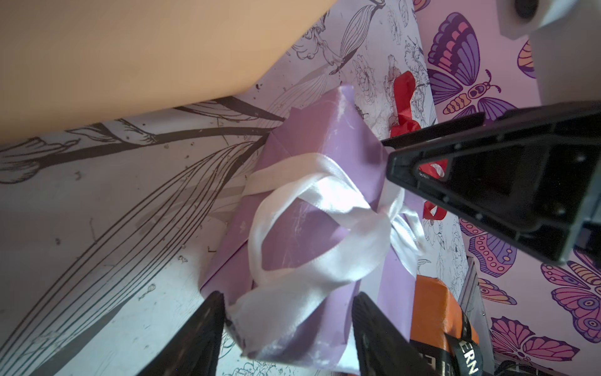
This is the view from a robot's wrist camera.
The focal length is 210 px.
**How far am I from the pale ribbon, measured at the fingertips? In centimetres, please.**
Approx. 5.2 centimetres

